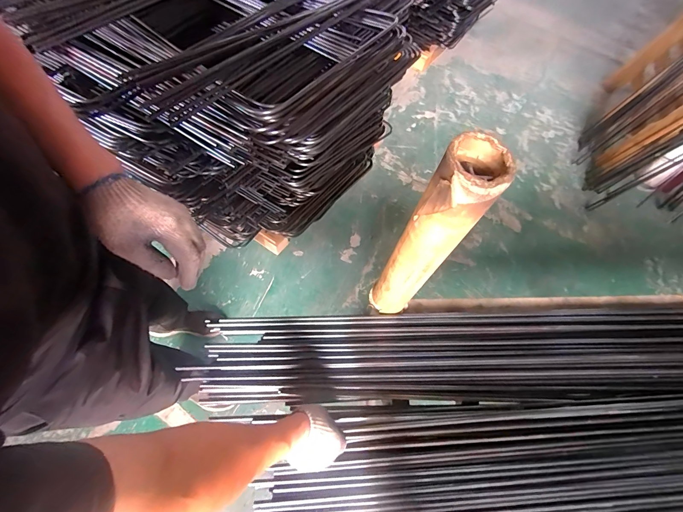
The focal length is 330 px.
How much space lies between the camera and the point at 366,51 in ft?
2.989

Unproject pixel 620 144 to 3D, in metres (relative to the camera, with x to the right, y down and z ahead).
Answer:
(1.572, -0.629, 1.839)

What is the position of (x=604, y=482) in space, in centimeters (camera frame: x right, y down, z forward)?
(54.5, 47.0, 67.6)

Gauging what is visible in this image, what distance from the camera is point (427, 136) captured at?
2.006 m

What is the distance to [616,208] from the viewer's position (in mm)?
1817

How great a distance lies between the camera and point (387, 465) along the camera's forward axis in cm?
66.6

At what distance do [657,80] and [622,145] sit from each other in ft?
1.837

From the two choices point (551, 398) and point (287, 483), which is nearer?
point (287, 483)

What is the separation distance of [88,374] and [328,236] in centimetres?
120.6

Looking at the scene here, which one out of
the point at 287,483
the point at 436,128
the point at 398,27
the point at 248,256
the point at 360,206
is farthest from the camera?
the point at 436,128

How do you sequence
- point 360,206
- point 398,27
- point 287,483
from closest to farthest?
1. point 287,483
2. point 398,27
3. point 360,206

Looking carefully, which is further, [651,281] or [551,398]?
[651,281]

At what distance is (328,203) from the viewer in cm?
148.3

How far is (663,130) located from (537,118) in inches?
26.58

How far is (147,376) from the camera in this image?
67.3cm

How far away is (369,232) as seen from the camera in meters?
1.644

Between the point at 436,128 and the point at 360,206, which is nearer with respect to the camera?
the point at 360,206

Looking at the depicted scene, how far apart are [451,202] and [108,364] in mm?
602

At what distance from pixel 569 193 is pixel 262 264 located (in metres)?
1.738

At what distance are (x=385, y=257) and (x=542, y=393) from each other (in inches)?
36.10

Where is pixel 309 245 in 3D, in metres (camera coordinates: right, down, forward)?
(-0.158, -0.051, 1.604)

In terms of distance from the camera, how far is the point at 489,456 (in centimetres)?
68.9

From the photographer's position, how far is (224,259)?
5.028 ft
